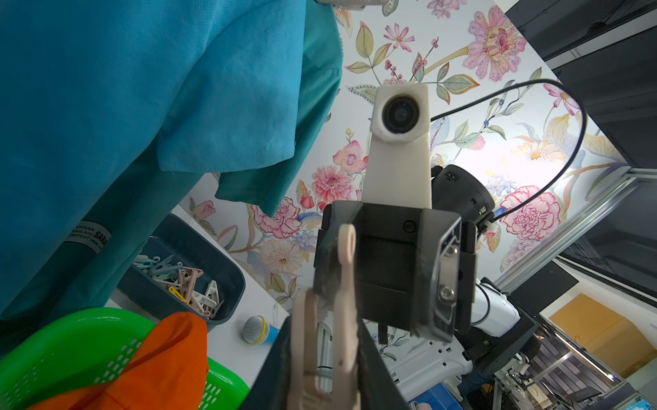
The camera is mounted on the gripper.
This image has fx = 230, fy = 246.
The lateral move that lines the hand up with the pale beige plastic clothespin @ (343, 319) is 0.2 in right.
